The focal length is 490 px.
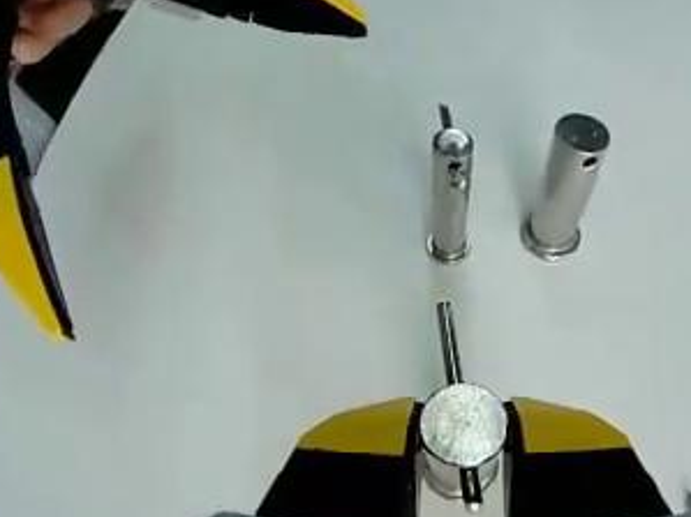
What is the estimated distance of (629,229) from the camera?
0.635 ft

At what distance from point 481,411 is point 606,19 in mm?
311

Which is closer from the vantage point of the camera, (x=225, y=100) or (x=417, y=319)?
(x=417, y=319)

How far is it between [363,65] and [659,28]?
0.22 meters

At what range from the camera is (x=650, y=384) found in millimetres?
157

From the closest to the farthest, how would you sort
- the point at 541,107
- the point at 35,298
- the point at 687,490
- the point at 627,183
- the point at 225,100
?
the point at 35,298
the point at 687,490
the point at 627,183
the point at 541,107
the point at 225,100

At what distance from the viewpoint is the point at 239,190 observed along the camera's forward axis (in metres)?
0.24

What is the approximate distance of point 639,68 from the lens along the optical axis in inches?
9.92

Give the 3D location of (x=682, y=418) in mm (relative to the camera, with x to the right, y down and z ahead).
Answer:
(122, 67, 146)

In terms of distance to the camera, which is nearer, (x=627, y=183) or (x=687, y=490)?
(x=687, y=490)

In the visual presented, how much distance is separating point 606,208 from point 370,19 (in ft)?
0.68

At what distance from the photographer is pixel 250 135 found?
257 mm

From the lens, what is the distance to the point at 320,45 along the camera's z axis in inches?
11.65

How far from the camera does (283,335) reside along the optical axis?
0.633 ft

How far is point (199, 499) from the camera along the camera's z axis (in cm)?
16.1

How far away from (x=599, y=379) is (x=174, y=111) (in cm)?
26.7

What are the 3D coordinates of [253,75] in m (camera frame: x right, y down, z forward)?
(-0.061, -0.111, 0.287)

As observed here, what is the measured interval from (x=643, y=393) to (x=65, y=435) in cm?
23.5

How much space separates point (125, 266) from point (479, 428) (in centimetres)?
18.2

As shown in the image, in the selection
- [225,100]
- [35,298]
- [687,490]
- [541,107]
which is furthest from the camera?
[225,100]

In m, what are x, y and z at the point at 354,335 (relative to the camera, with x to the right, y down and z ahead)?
(0.003, 0.030, 0.189)

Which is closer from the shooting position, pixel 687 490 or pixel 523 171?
pixel 687 490

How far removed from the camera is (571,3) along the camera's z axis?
0.979 ft
